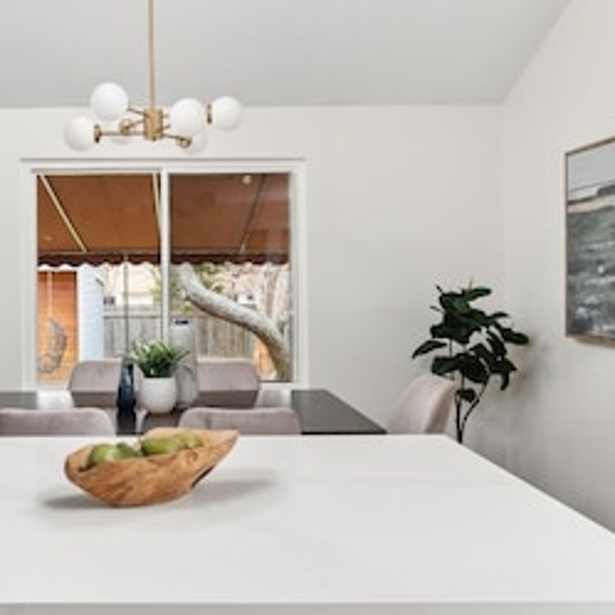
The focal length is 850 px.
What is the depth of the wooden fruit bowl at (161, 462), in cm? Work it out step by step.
Edge pixels: (65, 477), (239, 439)
Physical span ~ 25.3 cm
Apparent span = sqrt((239 - 65)**2 + (477 - 439)**2) = 178 px
Depth = focal length * physical span / apparent span = 850 * 25.3 / 178 = 120.8 cm
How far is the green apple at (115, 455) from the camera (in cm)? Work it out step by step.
Edge pixels: (83, 464), (140, 452)
Physical span ~ 8.5 cm
Apparent span = sqrt((140 - 83)**2 + (464 - 452)**2) = 58 px
Depth = focal length * physical span / apparent span = 850 * 8.5 / 58 = 124.6 cm
